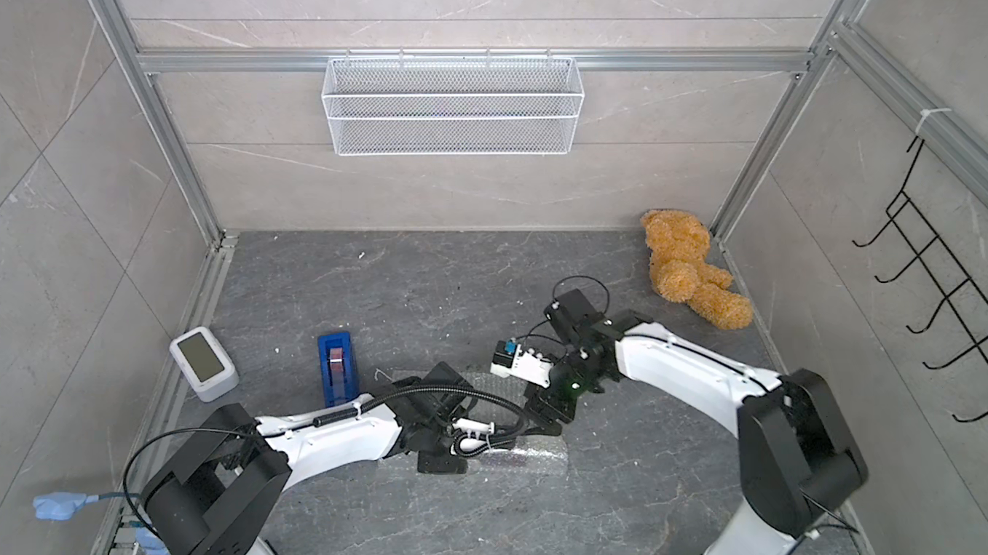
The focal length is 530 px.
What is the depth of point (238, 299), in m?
1.117
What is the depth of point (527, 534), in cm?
82.2
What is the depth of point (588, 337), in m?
0.684
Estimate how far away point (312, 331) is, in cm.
106.2
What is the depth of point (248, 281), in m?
1.147
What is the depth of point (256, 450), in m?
0.488
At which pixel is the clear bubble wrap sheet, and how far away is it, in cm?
(539, 454), 84.2 cm
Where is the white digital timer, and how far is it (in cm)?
(205, 364), 96.4 cm
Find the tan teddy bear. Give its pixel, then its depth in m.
(673, 262), 0.969 m
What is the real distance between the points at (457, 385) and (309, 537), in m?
0.360
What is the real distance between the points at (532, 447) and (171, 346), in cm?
67.8
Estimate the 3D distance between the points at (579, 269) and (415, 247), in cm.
36.8
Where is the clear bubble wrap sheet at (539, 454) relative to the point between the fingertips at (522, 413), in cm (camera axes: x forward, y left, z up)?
-3.3, -2.3, -5.6
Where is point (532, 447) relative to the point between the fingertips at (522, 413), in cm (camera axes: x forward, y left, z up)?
-2.9, -1.2, -4.7
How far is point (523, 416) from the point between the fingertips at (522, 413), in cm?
7.8
